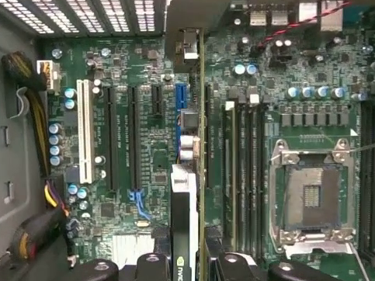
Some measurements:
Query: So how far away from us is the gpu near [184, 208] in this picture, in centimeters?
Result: Roughly 13.2 centimeters.
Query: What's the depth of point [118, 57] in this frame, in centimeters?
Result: Point [118, 57] sits about 26.1 centimeters away.
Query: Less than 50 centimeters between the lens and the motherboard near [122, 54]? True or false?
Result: True
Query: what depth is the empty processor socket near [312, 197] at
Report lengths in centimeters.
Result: Somewhere near 28.1 centimeters.
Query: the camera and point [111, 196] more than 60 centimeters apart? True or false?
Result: False
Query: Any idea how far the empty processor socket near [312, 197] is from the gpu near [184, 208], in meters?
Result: It comes to 0.189 meters.
